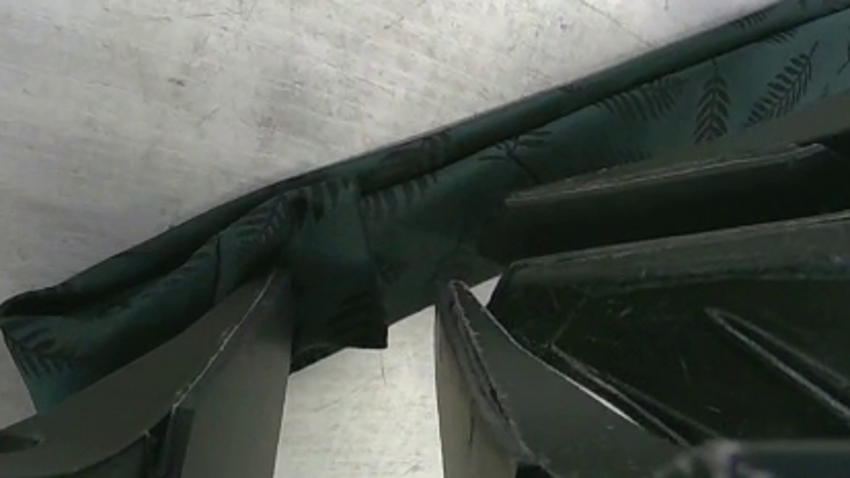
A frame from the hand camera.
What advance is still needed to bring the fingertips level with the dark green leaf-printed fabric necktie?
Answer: 18 mm
